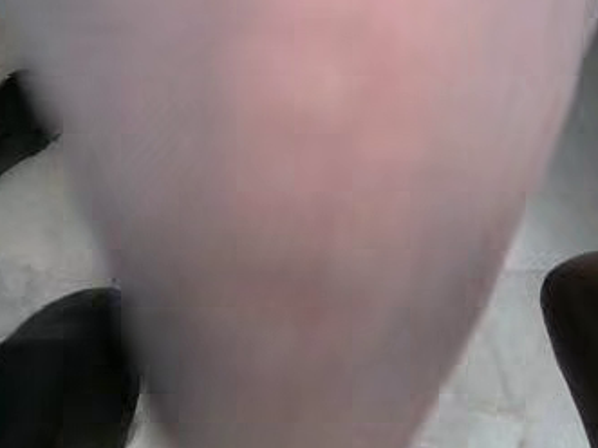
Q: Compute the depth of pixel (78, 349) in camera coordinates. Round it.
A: 3 inches
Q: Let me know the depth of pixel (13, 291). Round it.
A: 26 inches
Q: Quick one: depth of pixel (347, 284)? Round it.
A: 3 inches
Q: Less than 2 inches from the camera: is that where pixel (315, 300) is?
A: nope
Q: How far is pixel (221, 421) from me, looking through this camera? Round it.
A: 3 inches
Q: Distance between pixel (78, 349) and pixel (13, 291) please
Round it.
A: 25 inches
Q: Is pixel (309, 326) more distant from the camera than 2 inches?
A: yep
